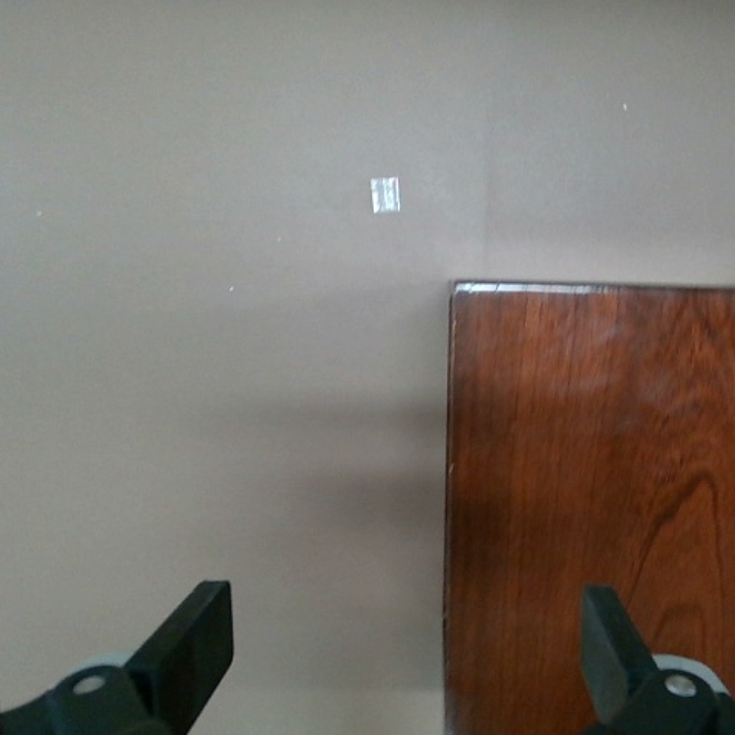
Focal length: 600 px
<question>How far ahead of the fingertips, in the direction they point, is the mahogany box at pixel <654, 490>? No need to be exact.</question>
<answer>Approximately 20 cm</answer>
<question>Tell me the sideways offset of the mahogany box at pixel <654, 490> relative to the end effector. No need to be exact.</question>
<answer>Right: 14 cm</answer>
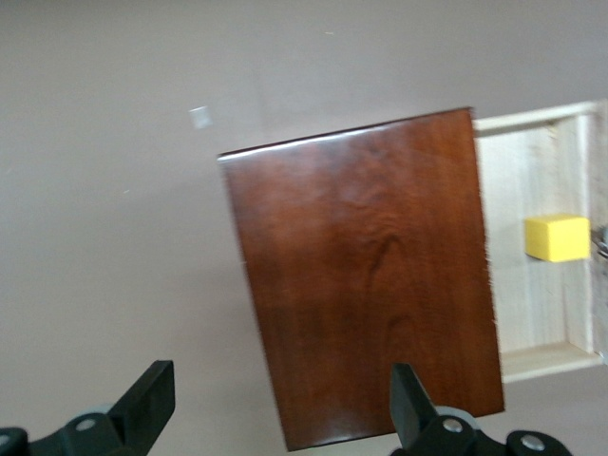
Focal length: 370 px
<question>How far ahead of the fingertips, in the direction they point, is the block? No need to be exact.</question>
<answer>Approximately 27 cm</answer>
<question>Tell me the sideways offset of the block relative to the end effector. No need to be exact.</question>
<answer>Right: 31 cm</answer>
